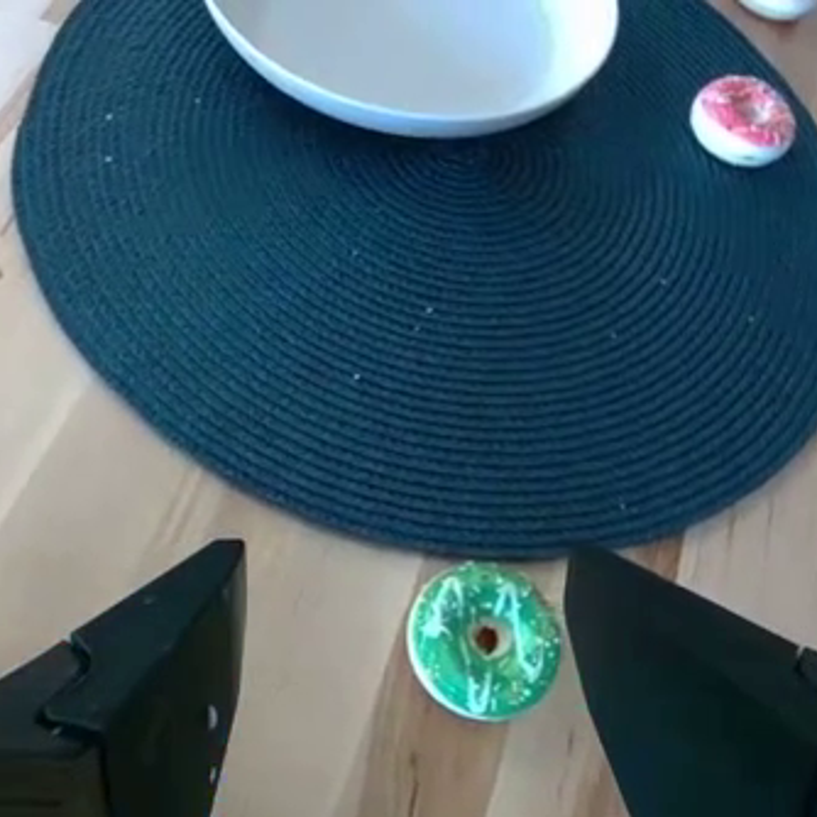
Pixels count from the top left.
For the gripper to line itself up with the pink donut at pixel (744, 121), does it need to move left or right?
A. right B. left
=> A.
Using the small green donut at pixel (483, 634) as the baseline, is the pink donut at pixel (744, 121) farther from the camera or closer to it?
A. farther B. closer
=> A.
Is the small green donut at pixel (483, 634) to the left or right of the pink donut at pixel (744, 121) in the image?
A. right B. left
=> B.
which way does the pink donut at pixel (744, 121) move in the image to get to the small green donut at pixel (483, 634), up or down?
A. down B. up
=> A.
